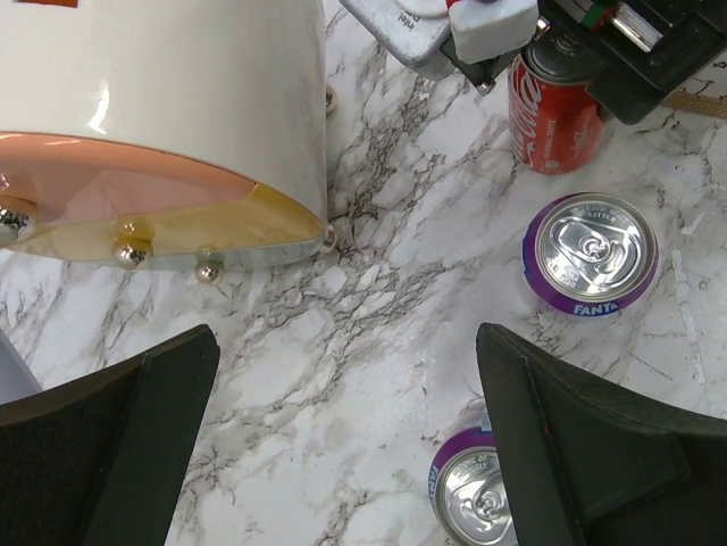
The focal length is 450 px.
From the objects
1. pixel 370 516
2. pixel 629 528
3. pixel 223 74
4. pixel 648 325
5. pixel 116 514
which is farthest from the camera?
pixel 370 516

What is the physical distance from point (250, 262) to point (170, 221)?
137 millimetres

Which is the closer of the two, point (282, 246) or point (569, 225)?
point (569, 225)

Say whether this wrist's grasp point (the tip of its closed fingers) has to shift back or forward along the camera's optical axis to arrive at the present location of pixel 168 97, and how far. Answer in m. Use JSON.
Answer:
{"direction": "forward", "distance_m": 0.030}

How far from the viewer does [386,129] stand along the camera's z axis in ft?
1.249

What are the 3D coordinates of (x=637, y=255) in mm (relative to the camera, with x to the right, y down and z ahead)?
(129, -11, 211)

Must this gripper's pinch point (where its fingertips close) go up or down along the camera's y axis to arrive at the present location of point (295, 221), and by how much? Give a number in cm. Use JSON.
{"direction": "up", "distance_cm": 5.1}

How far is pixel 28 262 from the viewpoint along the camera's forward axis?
1.613 feet

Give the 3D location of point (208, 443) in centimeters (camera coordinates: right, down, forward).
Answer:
(-14.2, 14.6, 39.5)

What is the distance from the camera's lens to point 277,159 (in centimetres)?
22.5

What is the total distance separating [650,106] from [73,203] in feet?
0.792

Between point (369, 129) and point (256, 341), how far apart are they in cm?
21.1

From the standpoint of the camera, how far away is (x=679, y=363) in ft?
0.970

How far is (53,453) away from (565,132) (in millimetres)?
279

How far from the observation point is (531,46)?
0.233 m

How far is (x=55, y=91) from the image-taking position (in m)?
0.162

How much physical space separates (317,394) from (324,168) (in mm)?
183

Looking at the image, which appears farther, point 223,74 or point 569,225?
point 569,225

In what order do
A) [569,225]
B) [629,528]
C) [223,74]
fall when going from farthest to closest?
[569,225]
[223,74]
[629,528]

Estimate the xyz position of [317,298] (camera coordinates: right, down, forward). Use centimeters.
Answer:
(-4.3, 1.7, 38.1)

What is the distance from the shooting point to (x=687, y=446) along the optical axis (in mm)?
53

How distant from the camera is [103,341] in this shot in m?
0.445

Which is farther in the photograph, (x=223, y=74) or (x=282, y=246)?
(x=282, y=246)

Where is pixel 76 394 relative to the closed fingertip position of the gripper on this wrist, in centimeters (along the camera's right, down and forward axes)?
(-5.0, 0.4, -6.2)

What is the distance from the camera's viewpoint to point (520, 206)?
1.113 ft

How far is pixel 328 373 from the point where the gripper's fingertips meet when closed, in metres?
0.229

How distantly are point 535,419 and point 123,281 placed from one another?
1.479 feet
